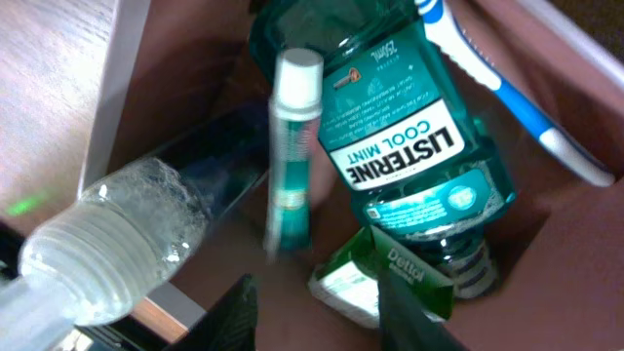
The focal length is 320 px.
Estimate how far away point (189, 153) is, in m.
0.130
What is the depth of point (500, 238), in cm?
17.9
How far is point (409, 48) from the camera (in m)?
0.123
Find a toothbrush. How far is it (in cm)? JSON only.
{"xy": [443, 32], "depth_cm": 11.5}
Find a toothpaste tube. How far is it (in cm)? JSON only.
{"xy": [295, 98], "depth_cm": 13.1}
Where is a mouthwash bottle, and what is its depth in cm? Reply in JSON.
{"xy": [410, 149], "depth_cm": 13.8}
